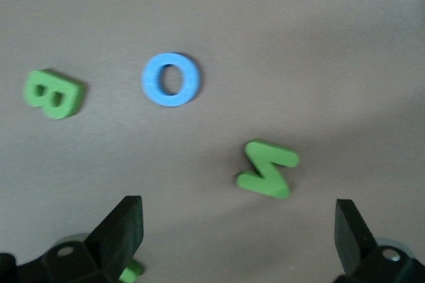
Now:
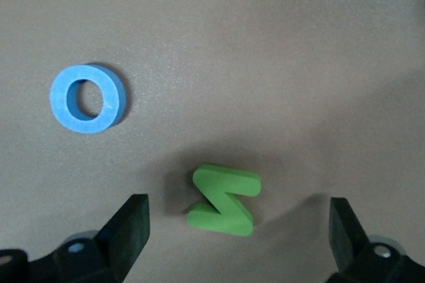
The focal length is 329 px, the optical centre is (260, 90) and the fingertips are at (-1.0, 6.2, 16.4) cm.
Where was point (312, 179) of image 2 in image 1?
[339, 161]
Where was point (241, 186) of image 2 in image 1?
[283, 158]
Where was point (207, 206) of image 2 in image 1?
[254, 172]
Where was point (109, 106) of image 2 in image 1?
[188, 87]
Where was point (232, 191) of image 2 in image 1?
[275, 161]
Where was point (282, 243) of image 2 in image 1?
[310, 208]
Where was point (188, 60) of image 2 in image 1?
[251, 59]
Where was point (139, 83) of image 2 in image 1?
[211, 71]
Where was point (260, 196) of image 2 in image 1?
[297, 168]
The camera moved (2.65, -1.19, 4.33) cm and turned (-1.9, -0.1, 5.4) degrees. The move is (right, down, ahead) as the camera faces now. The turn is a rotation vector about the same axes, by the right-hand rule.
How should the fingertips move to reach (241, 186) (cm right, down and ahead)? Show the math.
Match in image 1: (283, 158)
Lens distortion: small
Corrected for the turn = (283, 158) rotated by (1.9, 0.1, -5.4) degrees = (289, 144)
Disparity in x = 289 - 241 = 48 px
Pixels from centre = 289 - 260 = 29 px
Depth = (focal length × move right - pixels from centre × move ahead) / disparity = (329 × 2.65 - 29 × 4.33) / 48 = (871.85 - 125.57) / 48 = 746.28 / 48 = 15.5 cm
Right of the camera = (x - centre x) × depth / focal length = (241 - 260) × 15.5 / 329 = -0.9 cm
Down from the camera = (y - centre y) × depth / focal length = (186 - 90) × 15.5 / 329 = 4.5 cm
Offset = (right, down, depth) - fingertips = (-0.9, 4.5, 15.5) - (-1.0, 6.2, 16.4) = (0.1, -1.7, -0.9) cm
Between the fingers? maybe
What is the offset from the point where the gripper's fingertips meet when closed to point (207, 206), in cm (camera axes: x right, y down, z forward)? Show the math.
Match in image 1: (254, 172)
Lens distortion: small
Corrected for the turn = (254, 172) rotated by (1.9, 0.1, -5.4) degrees = (262, 161)
Disparity in x = 262 - 207 = 55 px
Pixels from centre = 262 - 260 = 2 px
Depth = (focal length × move right - pixels from centre × move ahead) / disparity = (329 × 2.65 - 2 × 4.33) / 55 = (871.85 - 8.66) / 55 = 863.19 / 55 = 15.7 cm
Right of the camera = (x - centre x) × depth / focal length = (207 - 260) × 15.7 / 329 = -2.5 cm
Down from the camera = (y - centre y) × depth / focal length = (206 - 90) × 15.7 / 329 = 5.5 cm
Offset = (right, down, depth) - fingertips = (-2.5, 5.5, 15.7) - (-1.0, 6.2, 16.4) = (-1.5, -0.7, -0.7) cm
Between the fingers? yes
